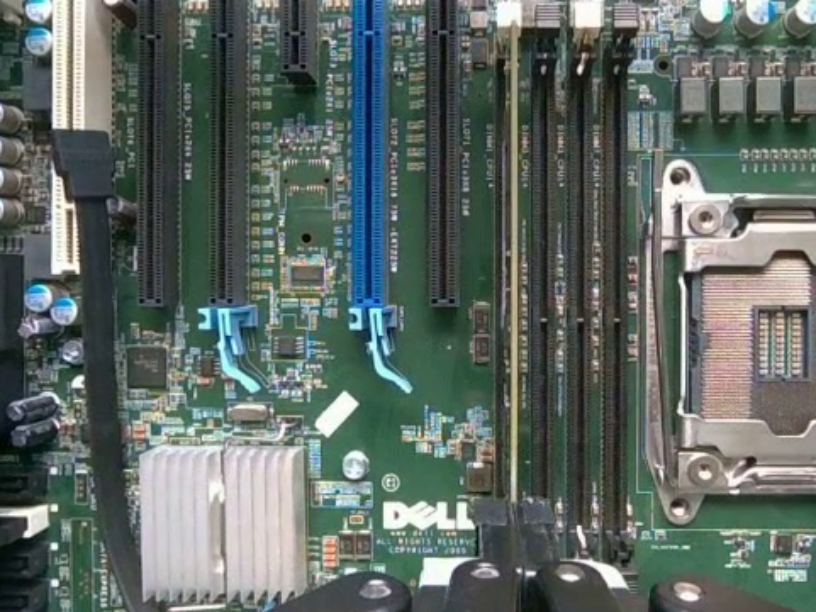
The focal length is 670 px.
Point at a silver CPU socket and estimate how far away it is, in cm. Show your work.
Position in the image: (791, 400)
Opposite edges: (785, 493), (787, 195)
Size in the image = sqrt((787 - 785)**2 + (493 - 195)**2) = 298 px
Actual size ~ 8.4 cm
Depth = focal length * actual size / size in the image = 670 * 8.4 / 298 = 18.9 cm
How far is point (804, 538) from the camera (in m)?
0.191
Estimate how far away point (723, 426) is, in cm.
18.6
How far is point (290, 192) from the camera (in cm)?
19.5
